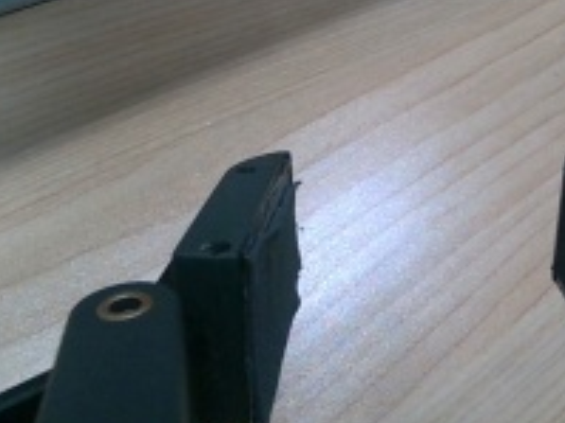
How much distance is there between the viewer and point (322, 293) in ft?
0.49

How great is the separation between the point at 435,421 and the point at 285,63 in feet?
0.35

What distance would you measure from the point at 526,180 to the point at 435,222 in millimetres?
34

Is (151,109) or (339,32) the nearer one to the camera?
(151,109)

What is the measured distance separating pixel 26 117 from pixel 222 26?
59mm

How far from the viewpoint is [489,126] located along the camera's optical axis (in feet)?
0.59

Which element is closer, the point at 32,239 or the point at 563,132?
the point at 32,239

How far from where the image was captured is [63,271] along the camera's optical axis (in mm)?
146

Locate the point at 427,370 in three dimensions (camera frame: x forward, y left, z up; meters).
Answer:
(0.141, -0.034, -0.037)

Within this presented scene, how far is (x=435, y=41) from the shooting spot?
7.61 inches

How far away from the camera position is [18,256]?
147 millimetres

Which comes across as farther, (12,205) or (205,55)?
(205,55)

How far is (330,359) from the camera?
0.14 metres

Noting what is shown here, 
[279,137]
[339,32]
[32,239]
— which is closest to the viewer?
[32,239]

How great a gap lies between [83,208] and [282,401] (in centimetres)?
6.5

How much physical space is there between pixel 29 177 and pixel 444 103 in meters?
0.11

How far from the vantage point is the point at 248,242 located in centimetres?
8.3

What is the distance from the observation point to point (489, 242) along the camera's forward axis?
159 mm

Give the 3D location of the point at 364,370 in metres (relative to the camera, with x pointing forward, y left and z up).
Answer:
(0.140, -0.019, -0.036)

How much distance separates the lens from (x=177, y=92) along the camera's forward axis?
17.3 cm

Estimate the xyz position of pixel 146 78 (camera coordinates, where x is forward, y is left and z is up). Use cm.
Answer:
(17.4, 3.5, 3.6)

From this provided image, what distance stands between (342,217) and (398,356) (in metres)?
0.04

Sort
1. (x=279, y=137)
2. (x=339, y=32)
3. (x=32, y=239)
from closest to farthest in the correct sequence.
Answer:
(x=32, y=239), (x=279, y=137), (x=339, y=32)
